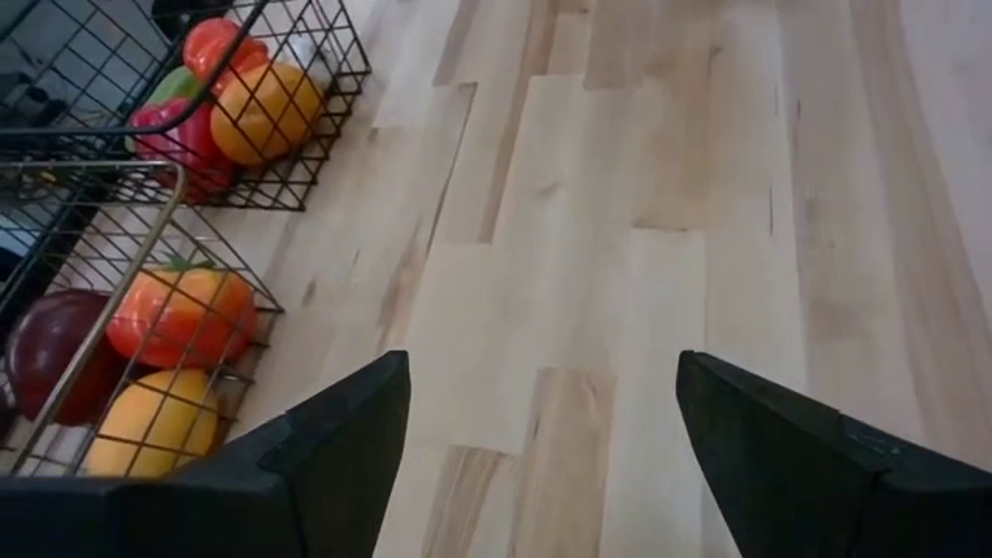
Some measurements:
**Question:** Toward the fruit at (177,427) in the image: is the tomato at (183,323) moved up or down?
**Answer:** Down

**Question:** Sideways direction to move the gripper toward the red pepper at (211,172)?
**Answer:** Left

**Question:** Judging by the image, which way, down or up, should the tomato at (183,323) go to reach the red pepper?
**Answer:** Up

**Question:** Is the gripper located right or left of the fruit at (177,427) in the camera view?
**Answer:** Right

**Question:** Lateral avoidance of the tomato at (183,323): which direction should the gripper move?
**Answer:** Right

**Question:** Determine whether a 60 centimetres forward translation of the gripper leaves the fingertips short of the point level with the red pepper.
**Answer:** No

